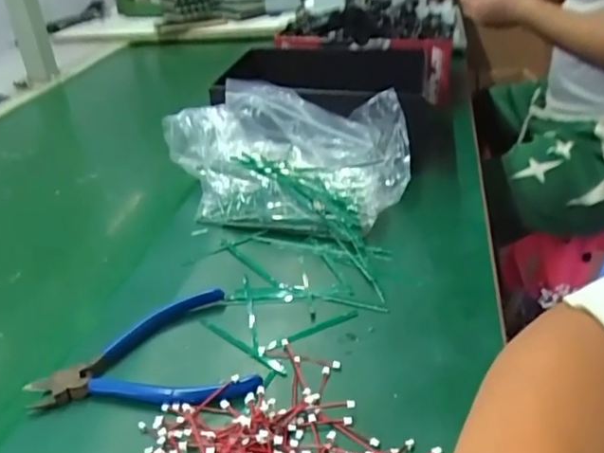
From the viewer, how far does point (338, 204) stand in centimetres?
51.8

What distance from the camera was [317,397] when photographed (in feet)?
1.155

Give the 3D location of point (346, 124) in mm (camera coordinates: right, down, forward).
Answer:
(39, -90, 510)

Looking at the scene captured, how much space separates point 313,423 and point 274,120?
12.13 inches

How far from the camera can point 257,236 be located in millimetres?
530

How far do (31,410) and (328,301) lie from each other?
215 millimetres

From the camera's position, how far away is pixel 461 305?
427 mm

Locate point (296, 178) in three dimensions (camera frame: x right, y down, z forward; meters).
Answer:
(-0.005, -0.045, 0.543)

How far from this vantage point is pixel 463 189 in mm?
602

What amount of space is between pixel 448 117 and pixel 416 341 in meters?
0.515

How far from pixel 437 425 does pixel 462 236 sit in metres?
0.224

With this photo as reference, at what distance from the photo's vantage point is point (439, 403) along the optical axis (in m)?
0.348

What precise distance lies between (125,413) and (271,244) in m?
0.211

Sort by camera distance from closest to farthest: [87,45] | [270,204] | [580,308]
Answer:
[580,308] < [270,204] < [87,45]

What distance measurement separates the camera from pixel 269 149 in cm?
58.0

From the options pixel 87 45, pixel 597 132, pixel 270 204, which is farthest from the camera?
pixel 87 45

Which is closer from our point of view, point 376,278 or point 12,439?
point 12,439

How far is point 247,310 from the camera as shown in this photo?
0.442m

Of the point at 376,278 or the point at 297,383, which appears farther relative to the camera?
the point at 376,278

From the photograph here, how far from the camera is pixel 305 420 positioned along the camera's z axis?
0.342 meters

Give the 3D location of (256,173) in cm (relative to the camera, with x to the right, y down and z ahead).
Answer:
(-4.3, -5.0, 54.8)

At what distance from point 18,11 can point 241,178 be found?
0.654m

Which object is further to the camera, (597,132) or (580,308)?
(597,132)
